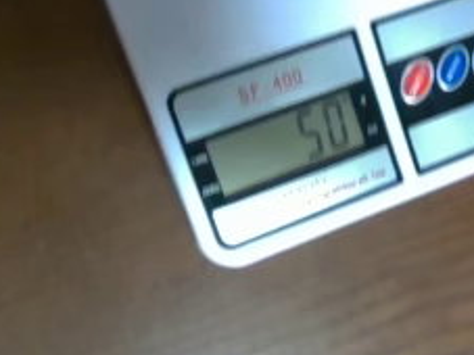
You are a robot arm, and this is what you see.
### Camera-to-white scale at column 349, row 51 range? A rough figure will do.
9 inches

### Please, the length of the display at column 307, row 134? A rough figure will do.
2 inches

